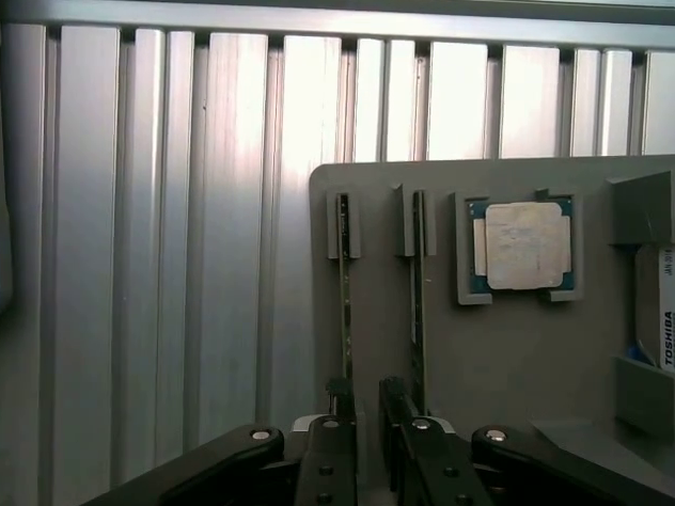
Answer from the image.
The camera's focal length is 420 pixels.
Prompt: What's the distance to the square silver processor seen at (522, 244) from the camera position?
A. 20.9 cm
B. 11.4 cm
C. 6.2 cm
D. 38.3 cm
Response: A.

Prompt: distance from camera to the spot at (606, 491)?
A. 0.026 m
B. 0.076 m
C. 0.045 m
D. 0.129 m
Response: B.

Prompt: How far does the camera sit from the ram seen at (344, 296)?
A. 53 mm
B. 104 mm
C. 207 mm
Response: C.

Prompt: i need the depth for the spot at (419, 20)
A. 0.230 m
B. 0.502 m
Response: A.

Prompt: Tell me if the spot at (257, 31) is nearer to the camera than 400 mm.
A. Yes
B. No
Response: A.

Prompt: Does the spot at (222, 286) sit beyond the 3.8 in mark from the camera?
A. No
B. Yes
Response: B.

